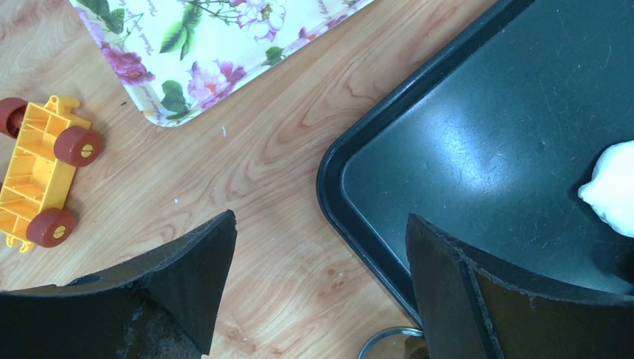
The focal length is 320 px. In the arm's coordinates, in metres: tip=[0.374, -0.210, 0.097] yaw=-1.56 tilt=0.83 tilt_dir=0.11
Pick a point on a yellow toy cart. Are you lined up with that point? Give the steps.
Yellow toy cart: at (41, 176)
Going straight down, the gripper lands at: (329, 203)
Offset right in the image: about -0.217 m
Offset up in the image: about 0.013 m
Image right, in the arm's axes = (cos(yaw), sin(yaw)) = (cos(-1.56), sin(-1.56)) = (0.011, -1.000)
Image up, in the arm's axes = (-sin(yaw), cos(yaw)) = (1.000, 0.011)
Move = offset right * image right + offset up * image up = -0.217 * (0.011, -1.000) + 0.013 * (1.000, 0.011) = (0.011, 0.217) m
New position = tip + move = (0.374, -0.210) + (0.011, 0.217) = (0.385, 0.007) m
Distance to move = sqrt(0.011^2 + 0.217^2) = 0.217 m
Lined up (within 0.02 m)? 0.217 >= 0.02, so no
